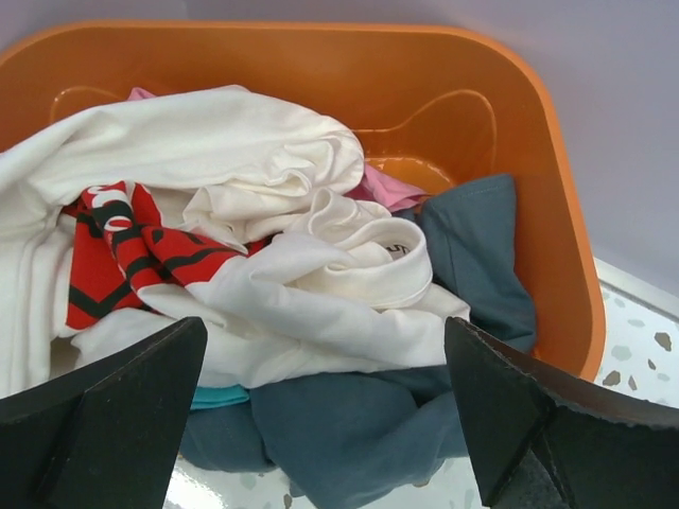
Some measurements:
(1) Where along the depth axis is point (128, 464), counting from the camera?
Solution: 0.094 m.
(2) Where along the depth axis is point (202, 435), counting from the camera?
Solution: 0.191 m.
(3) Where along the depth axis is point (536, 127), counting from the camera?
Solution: 0.280 m.
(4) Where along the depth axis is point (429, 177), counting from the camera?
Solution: 0.415 m.
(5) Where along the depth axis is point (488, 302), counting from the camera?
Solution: 0.293 m.
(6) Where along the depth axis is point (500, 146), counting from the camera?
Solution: 0.320 m.
